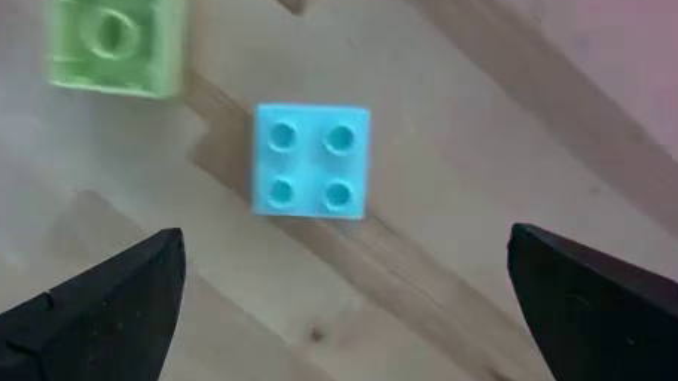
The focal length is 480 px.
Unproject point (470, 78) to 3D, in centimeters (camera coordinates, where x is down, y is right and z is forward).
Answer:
(-3.5, 4.0, 15.1)

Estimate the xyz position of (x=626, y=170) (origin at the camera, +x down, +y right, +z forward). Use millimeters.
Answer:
(-7, 91, 157)

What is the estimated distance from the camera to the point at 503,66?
150mm

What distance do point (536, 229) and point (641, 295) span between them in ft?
0.099

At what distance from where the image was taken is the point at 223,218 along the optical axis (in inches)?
6.38

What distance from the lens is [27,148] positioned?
0.514 feet

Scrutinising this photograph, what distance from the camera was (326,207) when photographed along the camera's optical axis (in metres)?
0.140

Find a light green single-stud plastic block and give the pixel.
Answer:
(113, 31)

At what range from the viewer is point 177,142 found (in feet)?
0.512

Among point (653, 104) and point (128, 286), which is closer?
point (128, 286)

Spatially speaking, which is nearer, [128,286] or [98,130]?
[128,286]

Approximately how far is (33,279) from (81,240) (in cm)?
2.4

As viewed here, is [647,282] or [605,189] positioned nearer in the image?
[647,282]

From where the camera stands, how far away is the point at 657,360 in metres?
0.071

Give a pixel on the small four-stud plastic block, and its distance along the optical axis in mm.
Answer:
(308, 161), 137 mm

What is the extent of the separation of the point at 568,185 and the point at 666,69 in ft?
0.146

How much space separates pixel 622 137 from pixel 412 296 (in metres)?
0.083

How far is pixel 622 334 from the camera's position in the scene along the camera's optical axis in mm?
77

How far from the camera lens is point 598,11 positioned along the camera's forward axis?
5.73 inches
